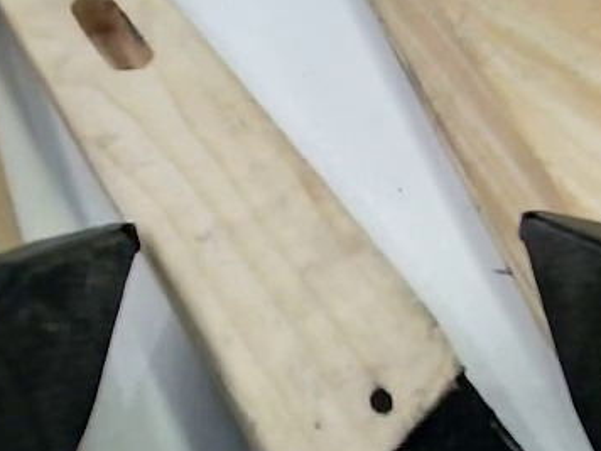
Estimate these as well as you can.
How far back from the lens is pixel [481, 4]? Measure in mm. roughly 146 mm
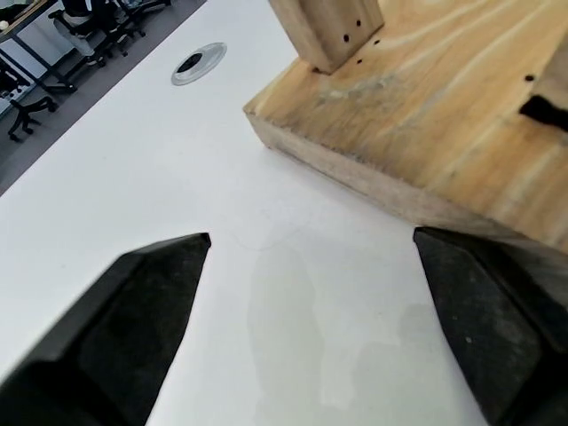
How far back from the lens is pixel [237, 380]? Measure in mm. roughly 106 mm
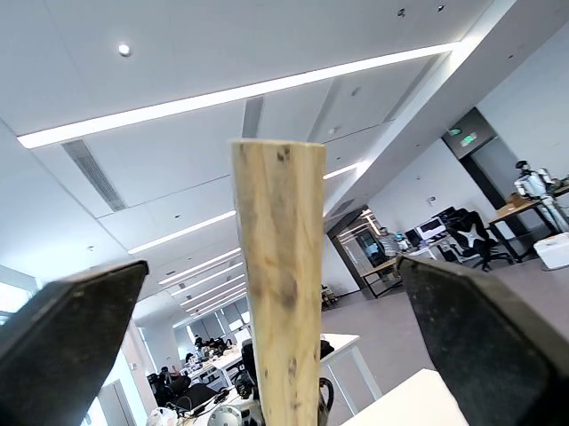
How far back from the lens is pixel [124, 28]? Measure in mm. roughly 1418 mm
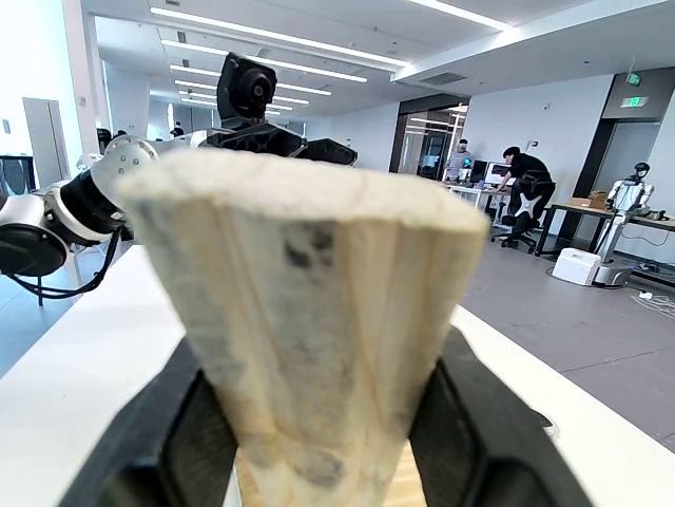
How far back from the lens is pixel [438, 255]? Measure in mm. roughly 54 mm
